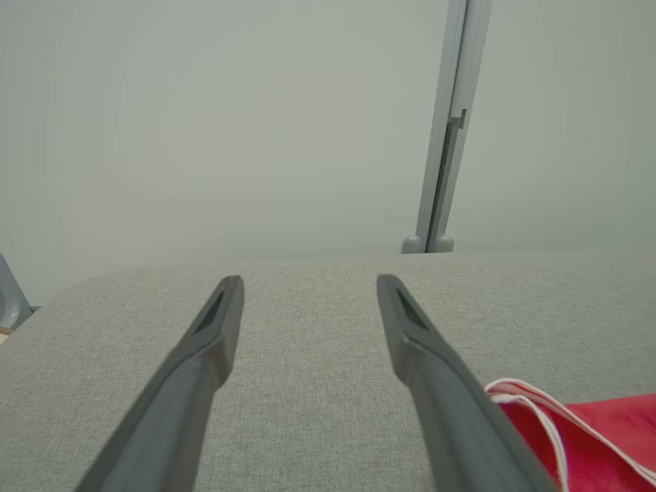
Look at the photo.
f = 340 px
### If you measured straight from the spot at pixel x=277, y=253 to the spot at pixel x=376, y=83 with a ruler, what would you get?
408 millimeters

### Depth of the spot at pixel x=506, y=61 from the viewer?
619 millimeters

### Can you tell me which is farther away, the spot at pixel x=376, y=83 or the spot at pixel x=587, y=293?
the spot at pixel x=376, y=83

### What distance separates the spot at pixel x=277, y=253 from the camera?
775 millimeters

